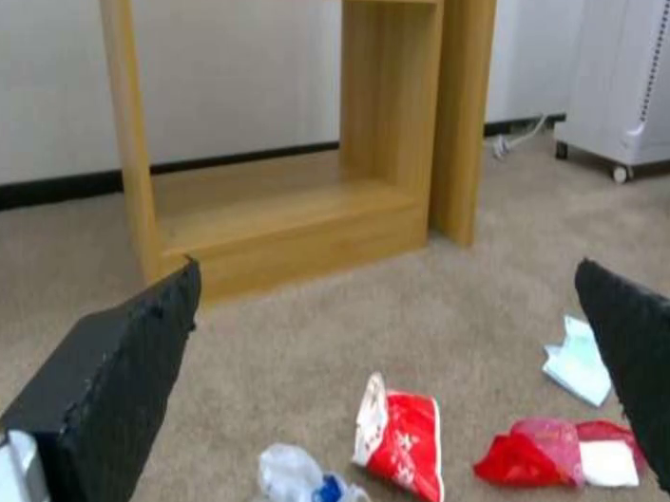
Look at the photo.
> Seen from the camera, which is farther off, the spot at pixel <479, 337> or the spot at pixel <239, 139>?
spot at pixel <239, 139>
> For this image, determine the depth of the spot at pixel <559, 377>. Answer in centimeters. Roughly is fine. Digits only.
67
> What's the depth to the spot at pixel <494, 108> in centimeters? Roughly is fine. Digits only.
192
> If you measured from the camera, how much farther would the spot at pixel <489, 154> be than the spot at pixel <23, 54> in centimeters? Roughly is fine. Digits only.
53
